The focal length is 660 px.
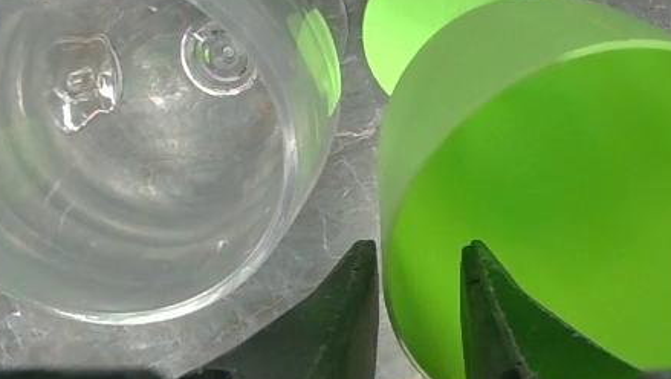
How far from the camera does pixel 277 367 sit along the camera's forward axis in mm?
80

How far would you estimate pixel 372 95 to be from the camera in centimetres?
27.8

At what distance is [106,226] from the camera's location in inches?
4.85

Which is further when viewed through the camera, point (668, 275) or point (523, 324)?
point (668, 275)

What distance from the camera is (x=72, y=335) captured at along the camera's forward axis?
32.0 cm

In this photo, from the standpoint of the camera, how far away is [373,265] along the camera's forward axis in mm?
125

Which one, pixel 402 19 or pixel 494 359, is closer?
pixel 494 359

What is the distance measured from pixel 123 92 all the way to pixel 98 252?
0.177 metres

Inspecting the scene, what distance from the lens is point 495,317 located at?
95 mm

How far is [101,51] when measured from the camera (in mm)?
276

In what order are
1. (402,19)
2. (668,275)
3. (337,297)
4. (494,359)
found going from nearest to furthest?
(494,359), (337,297), (668,275), (402,19)

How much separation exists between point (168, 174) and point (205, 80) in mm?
45

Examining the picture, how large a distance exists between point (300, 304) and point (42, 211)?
4.8 cm

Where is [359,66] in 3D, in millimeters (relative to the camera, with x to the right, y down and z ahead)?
(11, -51, 275)

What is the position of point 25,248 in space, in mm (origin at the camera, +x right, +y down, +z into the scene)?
(-49, 9, 114)

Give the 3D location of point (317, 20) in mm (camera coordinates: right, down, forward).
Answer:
(-7, -68, 268)

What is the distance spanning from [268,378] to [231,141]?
21.8 centimetres

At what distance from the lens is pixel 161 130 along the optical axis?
286mm

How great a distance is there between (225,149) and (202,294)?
0.182 meters

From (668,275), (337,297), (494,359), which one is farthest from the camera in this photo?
(668,275)

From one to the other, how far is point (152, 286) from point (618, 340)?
0.093 meters

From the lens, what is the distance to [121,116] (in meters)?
0.285

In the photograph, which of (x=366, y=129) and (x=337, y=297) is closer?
(x=337, y=297)
